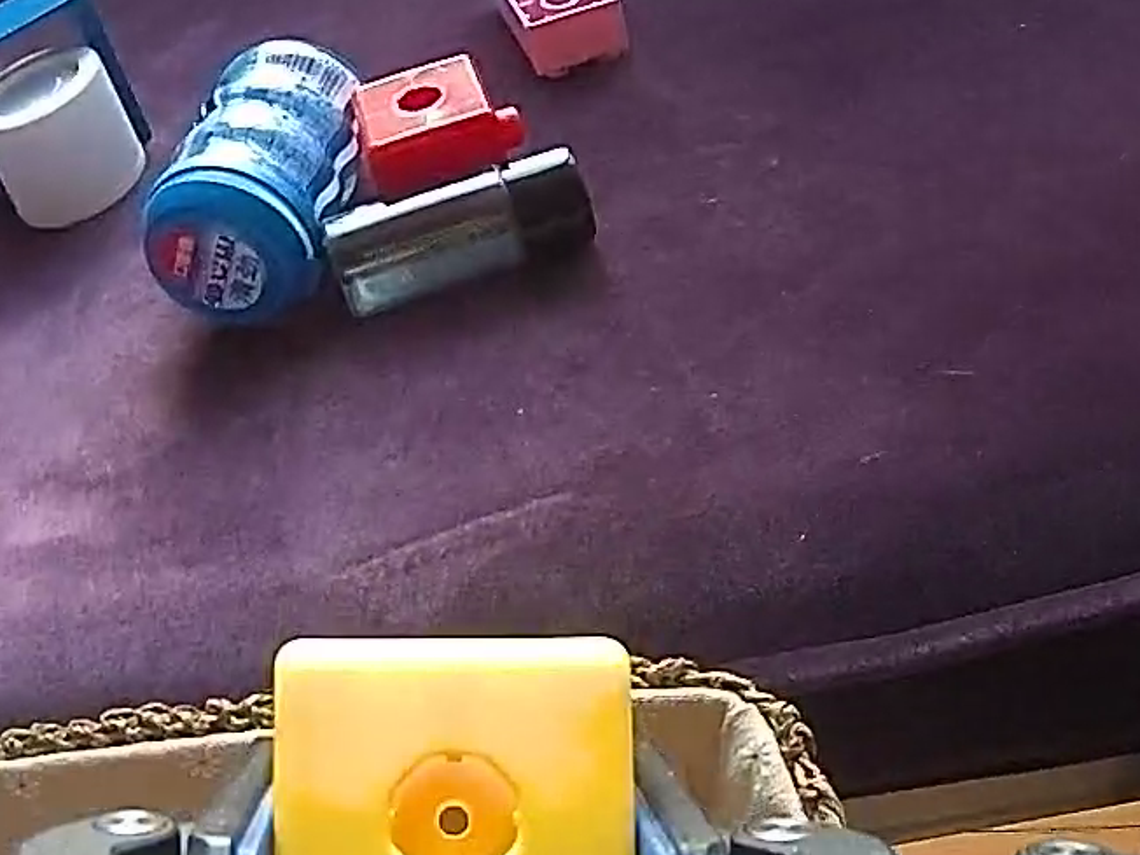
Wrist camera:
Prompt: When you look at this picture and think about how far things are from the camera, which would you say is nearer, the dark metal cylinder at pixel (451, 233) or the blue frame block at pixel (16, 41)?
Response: dark metal cylinder

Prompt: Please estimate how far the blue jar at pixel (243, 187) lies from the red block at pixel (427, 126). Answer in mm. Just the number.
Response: 51

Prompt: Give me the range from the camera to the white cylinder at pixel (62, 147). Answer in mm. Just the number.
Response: 392

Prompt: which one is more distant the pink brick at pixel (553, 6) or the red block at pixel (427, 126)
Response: pink brick

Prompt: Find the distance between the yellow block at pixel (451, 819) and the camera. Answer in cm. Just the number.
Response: 10.9

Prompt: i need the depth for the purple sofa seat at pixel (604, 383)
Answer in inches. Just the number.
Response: 12.0

